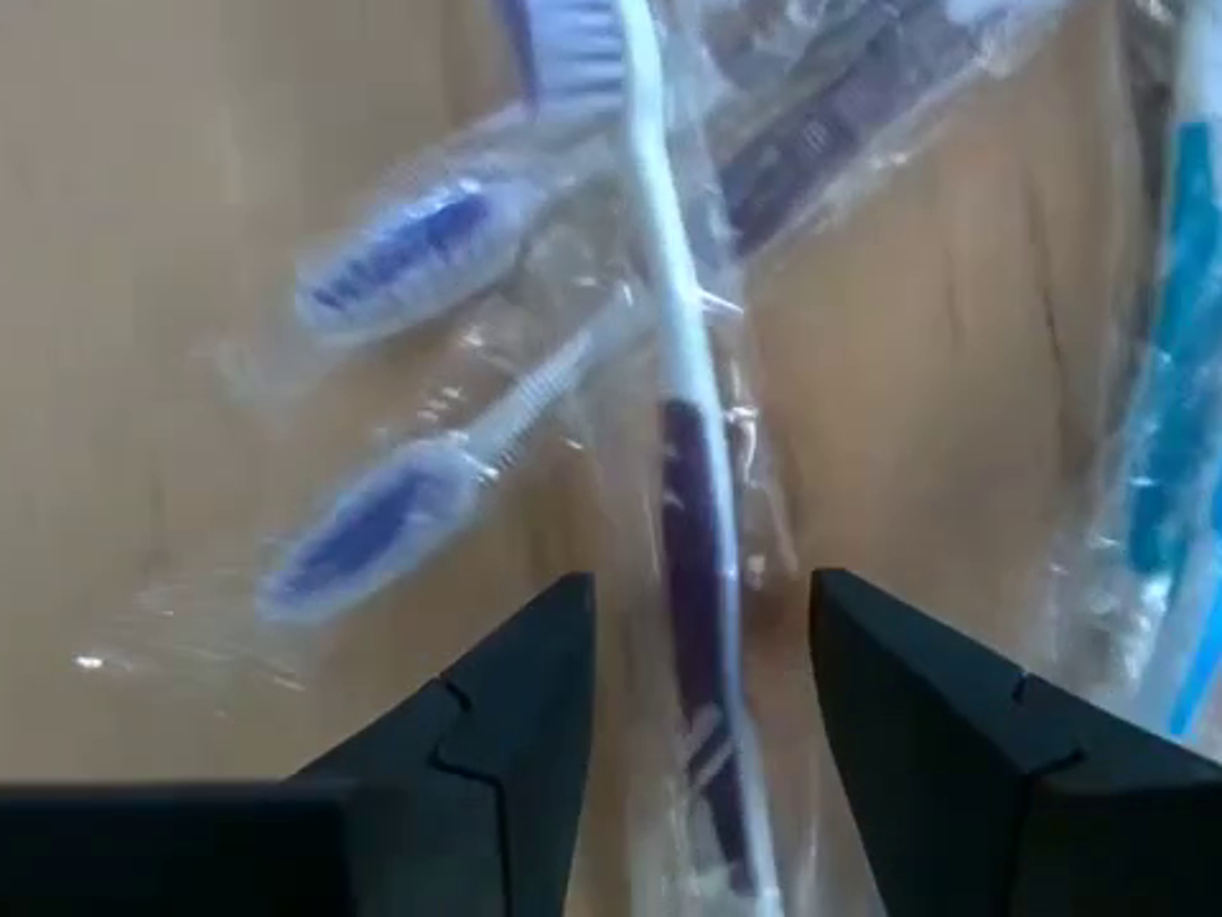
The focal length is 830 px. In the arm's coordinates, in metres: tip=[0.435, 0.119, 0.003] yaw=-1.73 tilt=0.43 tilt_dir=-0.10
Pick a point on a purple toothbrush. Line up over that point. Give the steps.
Purple toothbrush: at (683, 548)
Where the gripper would land: (716, 597)
Gap right in the image ≈ -0.004 m
Gap up in the image ≈ 0.006 m
Image right, in the arm's axes = (cos(yaw), sin(yaw)) = (cos(-1.73), sin(-1.73)) = (-0.159, -0.987)
Image up, in the arm's axes = (-sin(yaw), cos(yaw)) = (0.987, -0.159)
Move = gap right × image right + gap up × image up = -0.004 × (-0.159, -0.987) + 0.006 × (0.987, -0.159) = (0.007, 0.003) m
Target = tip + move = (0.435, 0.119) + (0.007, 0.003) = (0.442, 0.122) m
Length of the move = √(0.007² + 0.003²) = 0.008 m
Lined up before the move (within 0.02 m)? 0.008 < 0.02, so yes
